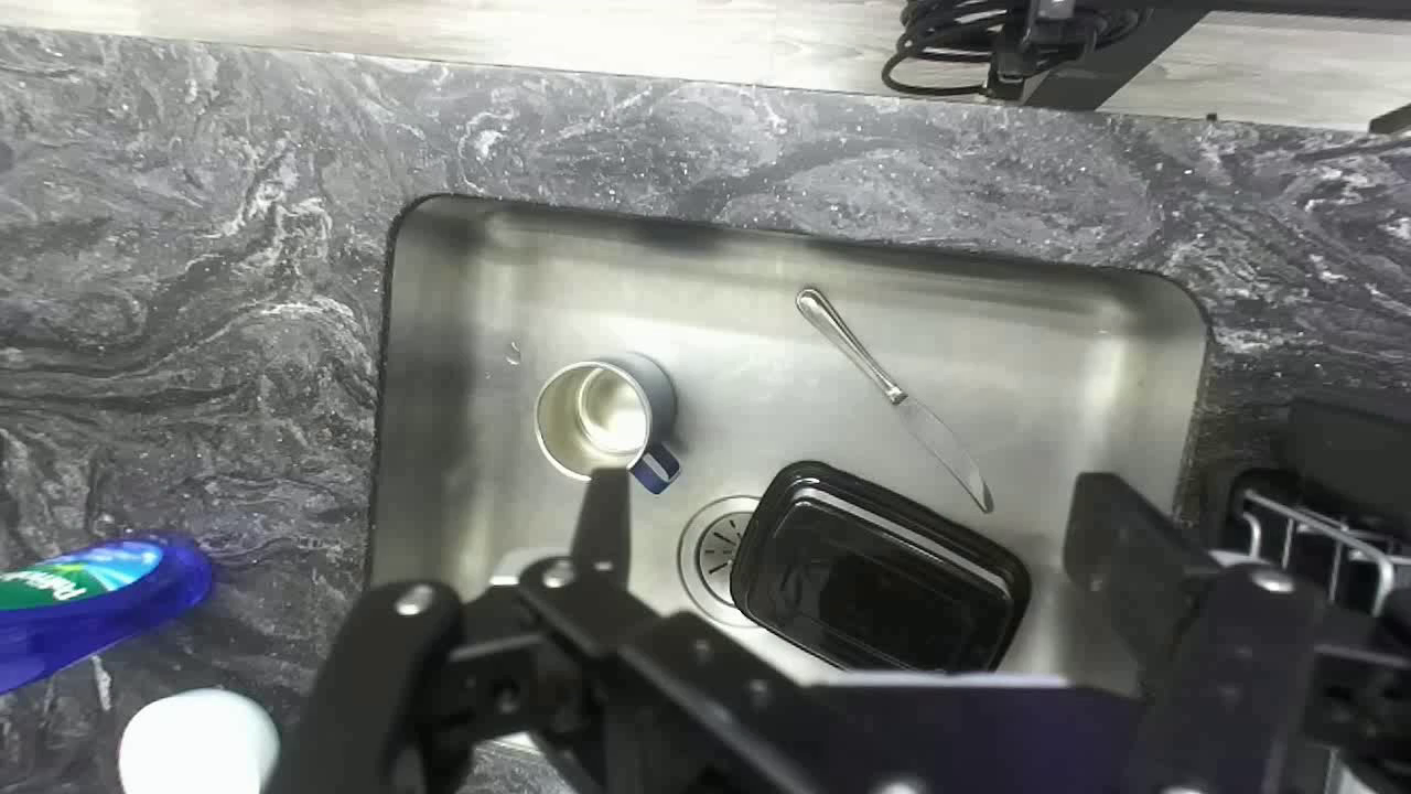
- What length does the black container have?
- 8.6 inches
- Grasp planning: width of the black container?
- 5.6 inches
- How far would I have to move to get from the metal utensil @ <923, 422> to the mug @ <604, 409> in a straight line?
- 10.4 inches
